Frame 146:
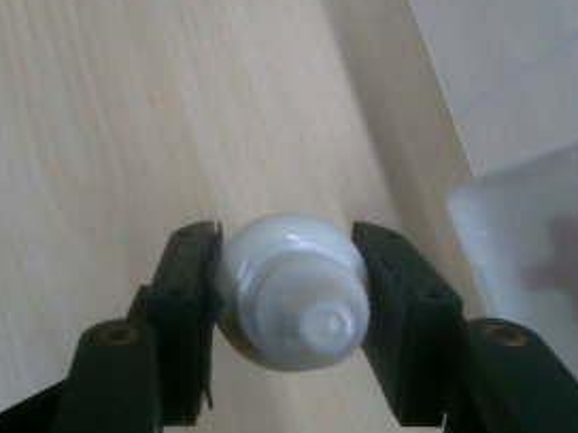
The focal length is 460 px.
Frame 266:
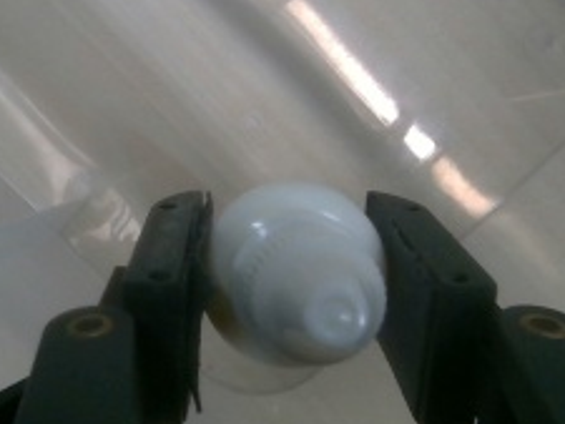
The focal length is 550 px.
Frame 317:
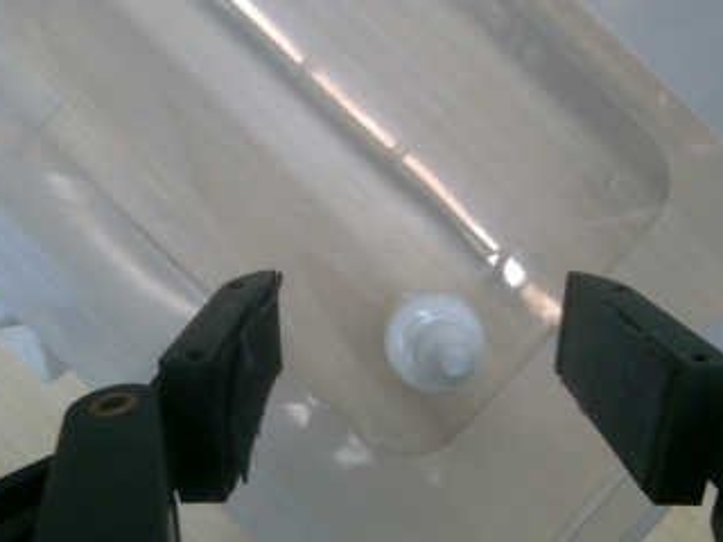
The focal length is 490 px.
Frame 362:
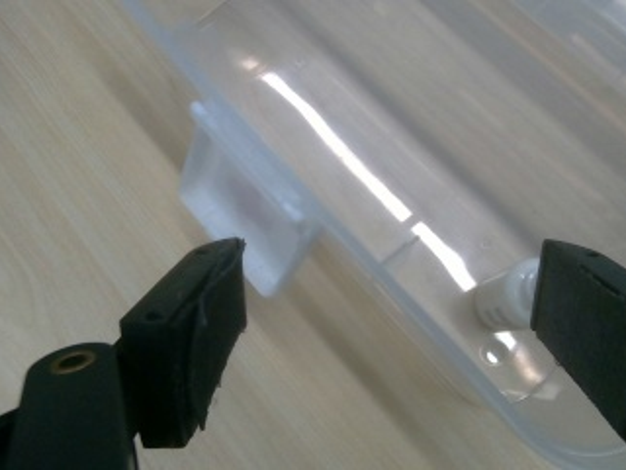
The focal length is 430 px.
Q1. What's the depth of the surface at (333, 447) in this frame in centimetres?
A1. 21.7 cm.

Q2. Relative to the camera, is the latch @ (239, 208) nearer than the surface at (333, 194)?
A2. Yes.

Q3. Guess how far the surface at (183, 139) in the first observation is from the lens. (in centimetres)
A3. 18.0 cm.

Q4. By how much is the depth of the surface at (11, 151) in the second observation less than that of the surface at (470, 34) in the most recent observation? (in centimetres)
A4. 10.5 cm.

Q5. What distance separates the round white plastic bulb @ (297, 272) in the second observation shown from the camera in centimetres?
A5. 7.8 cm.

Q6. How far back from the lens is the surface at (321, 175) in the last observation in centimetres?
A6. 25.5 cm.

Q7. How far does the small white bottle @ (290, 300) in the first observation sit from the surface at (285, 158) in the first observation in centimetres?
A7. 11.4 cm.

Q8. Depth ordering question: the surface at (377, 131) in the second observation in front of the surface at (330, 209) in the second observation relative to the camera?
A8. No.

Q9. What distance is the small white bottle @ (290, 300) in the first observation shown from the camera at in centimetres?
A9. 7.7 cm.

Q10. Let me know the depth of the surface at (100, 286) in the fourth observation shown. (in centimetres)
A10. 25.0 cm.

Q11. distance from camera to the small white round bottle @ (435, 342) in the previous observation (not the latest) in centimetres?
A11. 19.8 cm.

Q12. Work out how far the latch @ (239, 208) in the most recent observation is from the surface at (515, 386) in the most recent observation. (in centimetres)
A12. 16.9 cm.

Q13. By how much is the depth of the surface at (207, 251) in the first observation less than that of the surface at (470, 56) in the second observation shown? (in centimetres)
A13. 7.8 cm.

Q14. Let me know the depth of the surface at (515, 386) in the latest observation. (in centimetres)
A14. 21.6 cm.

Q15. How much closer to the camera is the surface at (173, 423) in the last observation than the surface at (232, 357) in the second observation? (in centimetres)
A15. 11.2 cm.

